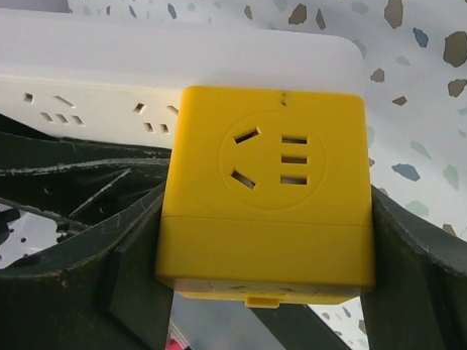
**Question:** In this image, is the yellow cube at x=266, y=227 narrower than 8 centimetres? Answer yes or no.
**Answer:** yes

**Question:** How far back from the lens is the white power strip at x=72, y=76? Answer in a sentence.
**Answer:** From where the picture was taken, the white power strip at x=72, y=76 is about 13.1 centimetres away.

**Question:** Find the depth of the yellow cube at x=266, y=227. Answer in a sentence.
**Answer:** The camera is separated from the yellow cube at x=266, y=227 by 10.4 centimetres.

